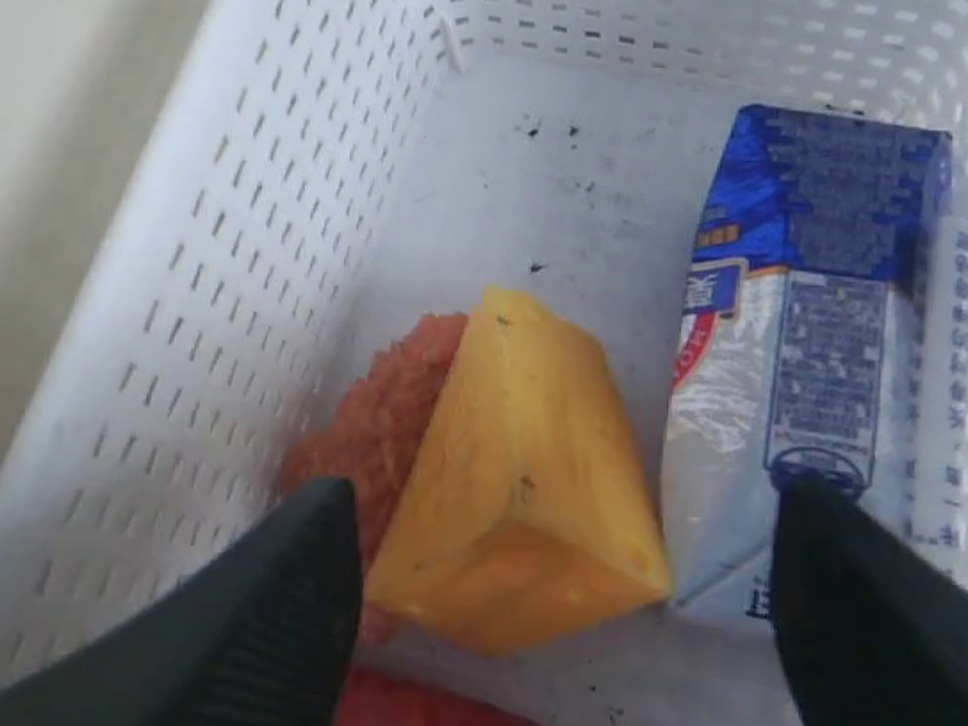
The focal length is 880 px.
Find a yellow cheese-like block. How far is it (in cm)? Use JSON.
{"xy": [521, 541], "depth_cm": 14.4}
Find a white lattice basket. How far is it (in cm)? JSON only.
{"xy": [430, 100], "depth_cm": 23.5}
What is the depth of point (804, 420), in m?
0.156
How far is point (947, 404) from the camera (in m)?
0.153
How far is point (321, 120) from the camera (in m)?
0.182
